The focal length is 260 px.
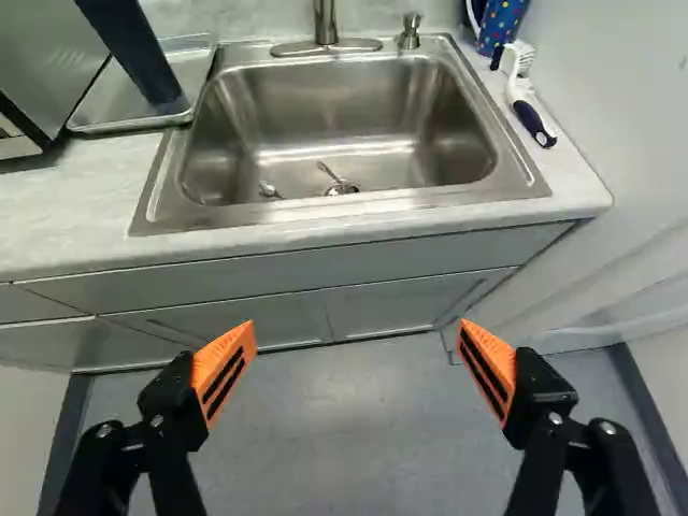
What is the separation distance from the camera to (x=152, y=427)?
9.9cm

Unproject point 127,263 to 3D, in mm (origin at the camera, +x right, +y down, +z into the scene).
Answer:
(-320, -4, 362)

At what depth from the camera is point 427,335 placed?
1151 millimetres

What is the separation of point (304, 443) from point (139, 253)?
0.925 metres

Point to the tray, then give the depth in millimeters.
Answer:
(116, 102), 495 millimeters

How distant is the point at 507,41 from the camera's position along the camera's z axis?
0.540 meters

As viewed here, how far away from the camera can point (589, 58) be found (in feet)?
1.274

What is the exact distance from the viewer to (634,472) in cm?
8.2

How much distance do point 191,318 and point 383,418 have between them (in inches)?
31.25

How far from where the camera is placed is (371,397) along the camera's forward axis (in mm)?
1039

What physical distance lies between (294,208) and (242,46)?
510mm

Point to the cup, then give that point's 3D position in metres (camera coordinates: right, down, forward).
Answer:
(134, 55), at (-0.369, -0.357, 0.421)

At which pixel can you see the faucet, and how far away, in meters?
(325, 24), 0.554 meters

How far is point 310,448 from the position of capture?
3.147 ft

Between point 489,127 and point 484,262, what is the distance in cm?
25.3

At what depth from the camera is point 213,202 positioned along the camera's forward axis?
47.3 centimetres

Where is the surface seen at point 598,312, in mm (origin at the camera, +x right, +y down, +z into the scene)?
(427, 80, 443)

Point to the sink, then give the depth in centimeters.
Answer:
(409, 113), 67.8 centimeters

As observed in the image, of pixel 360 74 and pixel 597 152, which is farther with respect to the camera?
pixel 360 74

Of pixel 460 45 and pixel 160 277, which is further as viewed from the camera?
pixel 460 45

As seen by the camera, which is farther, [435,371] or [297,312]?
[435,371]
